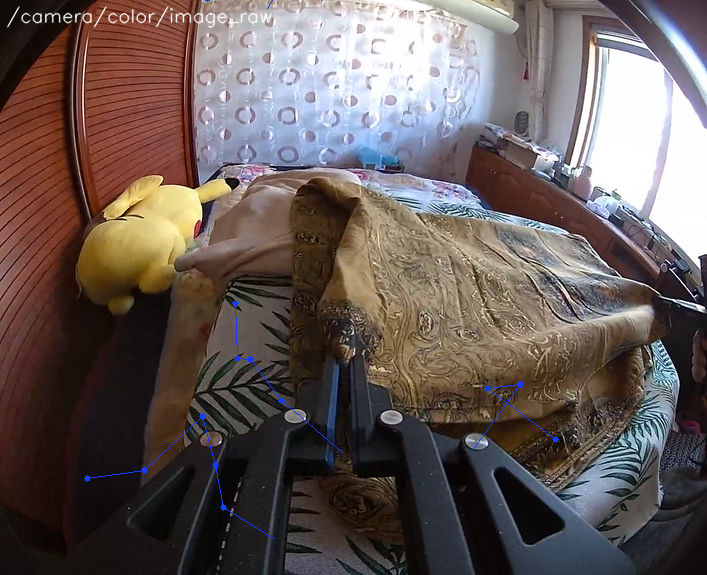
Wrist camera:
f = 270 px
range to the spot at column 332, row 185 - 274 millimetres
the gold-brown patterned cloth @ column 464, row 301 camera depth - 202 millimetres
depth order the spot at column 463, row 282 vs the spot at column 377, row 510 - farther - the spot at column 463, row 282
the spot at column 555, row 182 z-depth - 1307 millimetres
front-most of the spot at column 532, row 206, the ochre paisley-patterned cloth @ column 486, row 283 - the ochre paisley-patterned cloth @ column 486, row 283
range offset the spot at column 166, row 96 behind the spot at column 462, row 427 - 481 millimetres
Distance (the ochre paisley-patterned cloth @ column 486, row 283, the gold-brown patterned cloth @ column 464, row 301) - 50 millimetres
